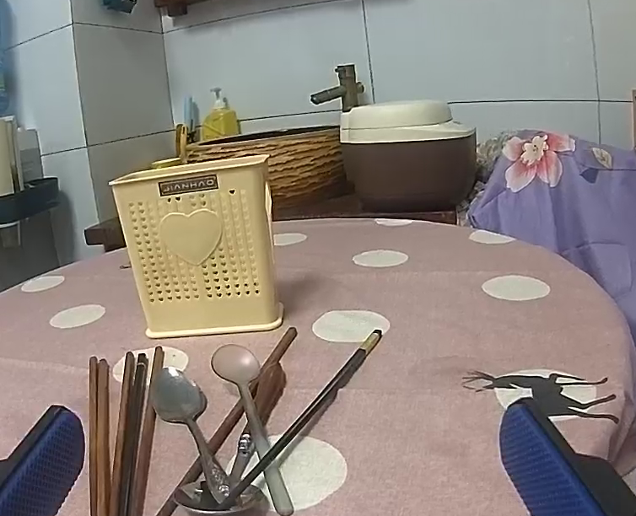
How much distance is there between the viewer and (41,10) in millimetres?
1011

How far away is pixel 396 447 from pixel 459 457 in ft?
0.127

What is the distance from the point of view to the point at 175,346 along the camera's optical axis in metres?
0.456

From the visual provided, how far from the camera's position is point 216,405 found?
35.4cm

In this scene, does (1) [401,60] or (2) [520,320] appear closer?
(2) [520,320]

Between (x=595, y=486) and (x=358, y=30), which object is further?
(x=358, y=30)

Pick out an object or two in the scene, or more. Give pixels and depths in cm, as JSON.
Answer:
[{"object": "cream holder", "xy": [200, 253], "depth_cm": 45.2}]

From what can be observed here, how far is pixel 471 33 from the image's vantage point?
1.178 meters

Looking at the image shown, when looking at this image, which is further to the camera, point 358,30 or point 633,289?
point 358,30

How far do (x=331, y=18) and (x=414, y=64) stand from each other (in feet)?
0.816

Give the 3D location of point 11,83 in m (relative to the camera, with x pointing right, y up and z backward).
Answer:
(-0.772, 0.446, -1.094)

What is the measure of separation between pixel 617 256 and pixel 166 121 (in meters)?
1.202

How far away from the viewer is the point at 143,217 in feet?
1.450

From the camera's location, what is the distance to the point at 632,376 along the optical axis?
322 millimetres

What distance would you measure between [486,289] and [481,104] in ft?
2.852

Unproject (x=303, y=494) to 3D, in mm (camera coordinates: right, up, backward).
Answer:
(-7, -127, -258)

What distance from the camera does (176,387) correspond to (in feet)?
1.145

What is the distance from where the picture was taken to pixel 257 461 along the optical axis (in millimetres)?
288
